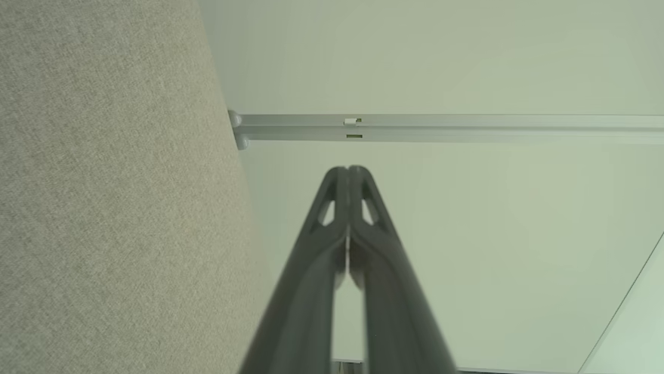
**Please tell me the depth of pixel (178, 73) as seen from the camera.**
0.310 meters.

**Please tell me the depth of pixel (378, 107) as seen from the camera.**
0.715 meters.

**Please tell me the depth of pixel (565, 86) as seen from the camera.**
0.647 meters.

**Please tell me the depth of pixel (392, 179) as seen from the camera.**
0.800 meters.

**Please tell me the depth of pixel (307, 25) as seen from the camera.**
0.629 meters.

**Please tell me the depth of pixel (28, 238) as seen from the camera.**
0.180 meters.

